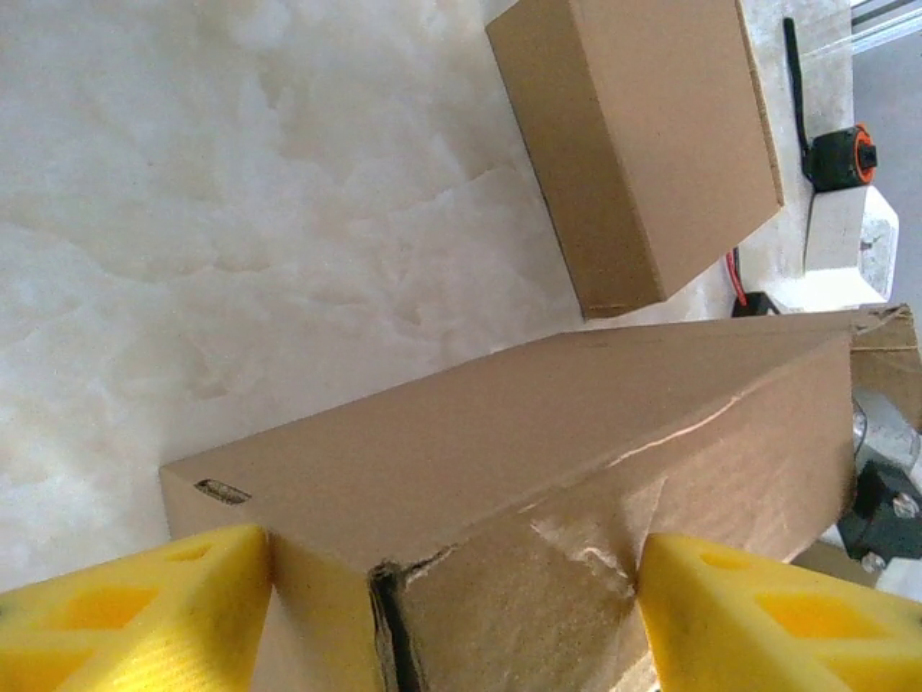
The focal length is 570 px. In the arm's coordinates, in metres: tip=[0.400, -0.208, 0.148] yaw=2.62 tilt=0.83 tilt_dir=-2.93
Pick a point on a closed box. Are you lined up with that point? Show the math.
Closed box: at (634, 144)
Where the gripper would land if lowered straight down: (456, 557)
Gap right in the image ≈ 0.163 m
Gap up in the image ≈ 0.140 m
Image right, in the arm's axes = (cos(yaw), sin(yaw)) = (cos(2.62), sin(2.62)) = (-0.867, 0.498)
Image up, in the arm's axes = (-sin(yaw), cos(yaw)) = (-0.498, -0.867)
Move = gap right × image right + gap up × image up = 0.163 × (-0.867, 0.498) + 0.140 × (-0.498, -0.867) = (-0.211, -0.040) m
Goal = tip + move = (0.400, -0.208) + (-0.211, -0.040) = (0.189, -0.248) m
Length of the move = √((-0.211)² + (-0.040)²) = 0.215 m
Lined up (within 0.02 m)? 0.215 ≥ 0.02, so no
